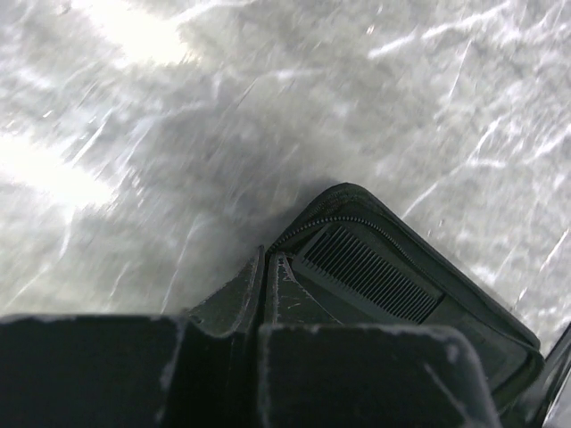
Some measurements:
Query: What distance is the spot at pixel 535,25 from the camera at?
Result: It's roughly 17.7 centimeters from the lens.
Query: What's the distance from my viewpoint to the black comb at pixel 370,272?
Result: Estimated at 18.3 centimeters.
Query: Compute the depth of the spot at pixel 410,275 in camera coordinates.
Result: Around 19.3 centimeters.
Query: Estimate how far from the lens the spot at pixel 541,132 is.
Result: 20.1 centimeters or so.
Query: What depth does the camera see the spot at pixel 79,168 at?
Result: 13.6 centimeters or so.
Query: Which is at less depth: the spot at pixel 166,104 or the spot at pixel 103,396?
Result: The spot at pixel 103,396 is in front.
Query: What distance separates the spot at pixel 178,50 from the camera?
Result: It's 13.3 centimeters away.
